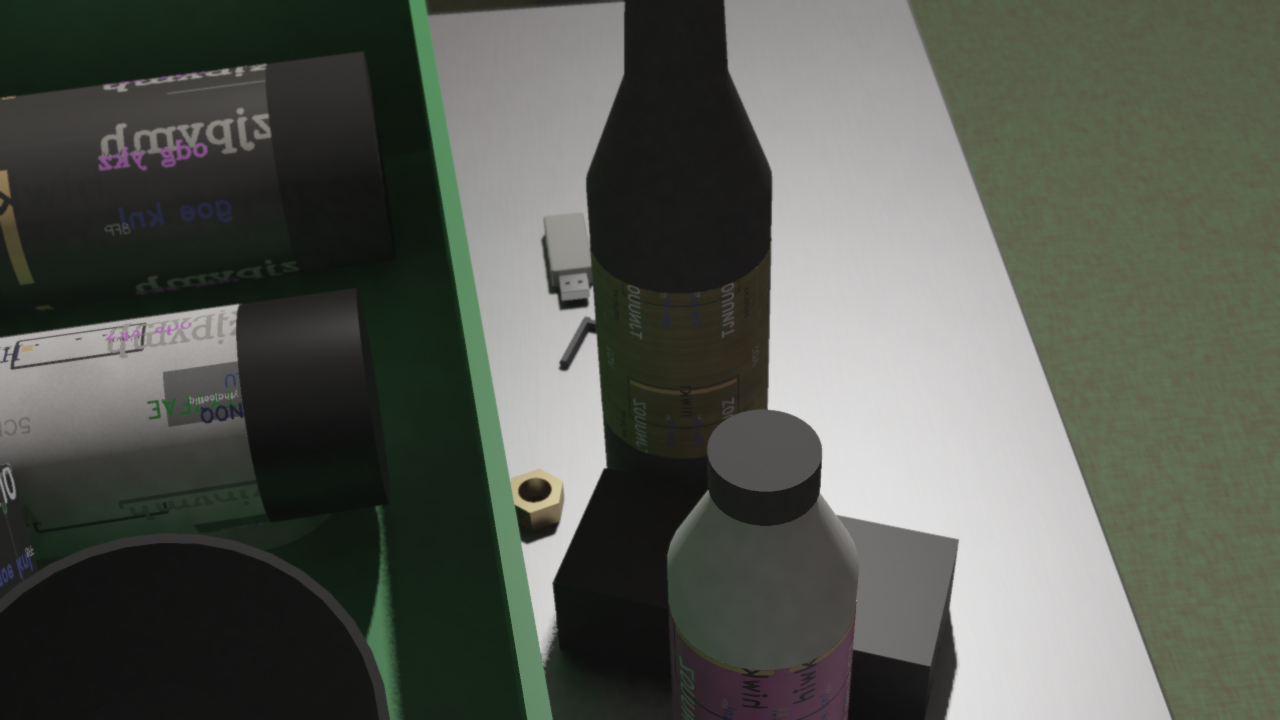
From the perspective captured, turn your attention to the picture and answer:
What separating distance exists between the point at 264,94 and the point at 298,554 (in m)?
0.190

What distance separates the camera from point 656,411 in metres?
0.569

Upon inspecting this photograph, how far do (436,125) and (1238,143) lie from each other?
1.501m

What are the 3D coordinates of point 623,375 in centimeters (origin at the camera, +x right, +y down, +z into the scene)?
(-0.6, 0.5, 56.6)

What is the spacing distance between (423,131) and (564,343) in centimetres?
15.3

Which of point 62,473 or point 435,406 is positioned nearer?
point 62,473

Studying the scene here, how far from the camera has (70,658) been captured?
1.593 ft

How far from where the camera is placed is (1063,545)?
1.964ft

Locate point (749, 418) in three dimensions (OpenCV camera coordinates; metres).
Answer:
(0.029, 0.016, 0.445)

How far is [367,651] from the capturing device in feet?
1.550

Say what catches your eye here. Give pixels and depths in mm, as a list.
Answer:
- nut (538, 488): 623 mm

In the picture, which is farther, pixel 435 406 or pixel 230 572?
pixel 435 406

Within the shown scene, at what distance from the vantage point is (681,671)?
48.0cm

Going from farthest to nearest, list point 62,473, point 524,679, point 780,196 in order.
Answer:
point 780,196, point 62,473, point 524,679

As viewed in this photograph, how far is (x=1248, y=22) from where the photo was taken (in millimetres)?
2074

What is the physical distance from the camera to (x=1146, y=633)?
1.388m

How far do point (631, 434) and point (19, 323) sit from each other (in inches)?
11.39

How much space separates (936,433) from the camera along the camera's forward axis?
642mm
